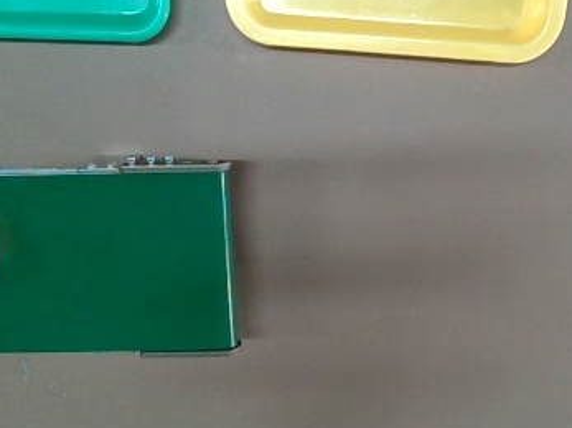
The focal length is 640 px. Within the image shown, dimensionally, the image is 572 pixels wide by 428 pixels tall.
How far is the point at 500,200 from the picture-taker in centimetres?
55.2

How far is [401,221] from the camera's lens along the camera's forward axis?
1.843ft

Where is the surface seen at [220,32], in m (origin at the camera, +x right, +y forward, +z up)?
(-0.053, 0.531, 0.149)

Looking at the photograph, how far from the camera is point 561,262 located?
0.563 m

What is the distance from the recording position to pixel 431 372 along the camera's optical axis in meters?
0.598

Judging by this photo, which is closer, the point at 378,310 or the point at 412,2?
the point at 412,2

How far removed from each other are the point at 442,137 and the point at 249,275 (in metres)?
0.211

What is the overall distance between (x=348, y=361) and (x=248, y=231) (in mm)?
157

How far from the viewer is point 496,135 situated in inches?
21.18

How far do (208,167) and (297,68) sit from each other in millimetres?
116

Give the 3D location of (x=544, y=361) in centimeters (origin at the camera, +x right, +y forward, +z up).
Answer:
(24.8, 58.8, -14.1)

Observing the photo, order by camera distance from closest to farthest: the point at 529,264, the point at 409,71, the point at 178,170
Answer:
the point at 178,170, the point at 409,71, the point at 529,264

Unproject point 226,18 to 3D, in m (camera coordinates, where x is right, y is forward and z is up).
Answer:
(-0.047, 0.528, 0.159)

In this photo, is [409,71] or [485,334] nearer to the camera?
[409,71]

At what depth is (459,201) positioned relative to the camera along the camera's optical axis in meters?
0.555

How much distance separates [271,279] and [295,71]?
0.185 metres

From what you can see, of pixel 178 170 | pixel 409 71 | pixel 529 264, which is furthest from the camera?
pixel 529 264

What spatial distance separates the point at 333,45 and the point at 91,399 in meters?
0.403

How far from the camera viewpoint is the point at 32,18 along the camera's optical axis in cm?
52.7

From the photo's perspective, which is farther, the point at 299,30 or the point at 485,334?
the point at 485,334

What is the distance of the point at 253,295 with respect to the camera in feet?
1.927

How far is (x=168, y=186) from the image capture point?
498mm

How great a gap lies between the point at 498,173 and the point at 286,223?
0.191m
